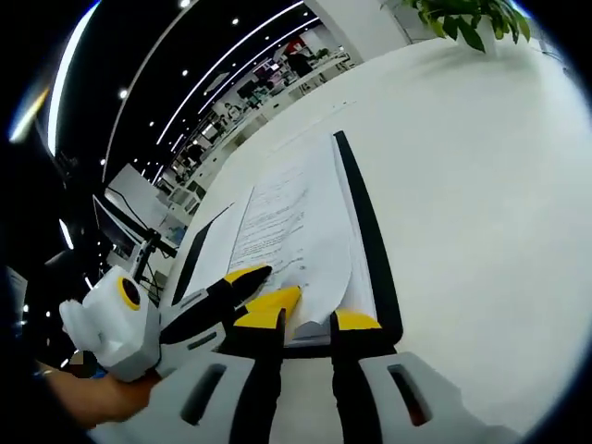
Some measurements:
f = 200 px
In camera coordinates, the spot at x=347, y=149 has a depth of 255 millimetres.
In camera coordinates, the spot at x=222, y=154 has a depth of 2378 millimetres.
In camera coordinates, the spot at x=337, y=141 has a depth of 289 millimetres.
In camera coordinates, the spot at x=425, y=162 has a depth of 157 millimetres.
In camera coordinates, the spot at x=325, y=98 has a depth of 549 millimetres.
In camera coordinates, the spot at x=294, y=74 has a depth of 3406 millimetres.
